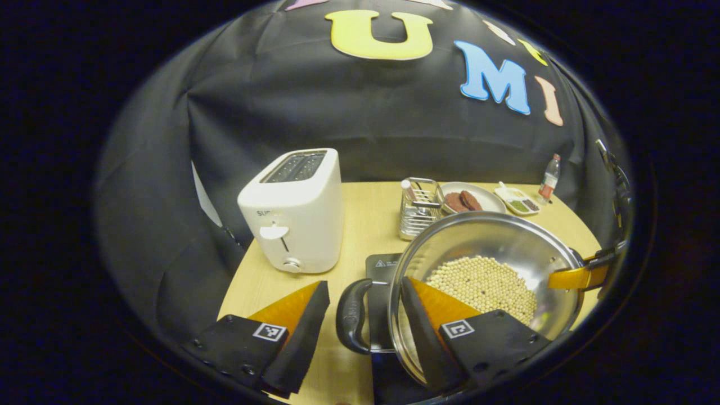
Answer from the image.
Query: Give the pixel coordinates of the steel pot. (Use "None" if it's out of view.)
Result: (495, 242)
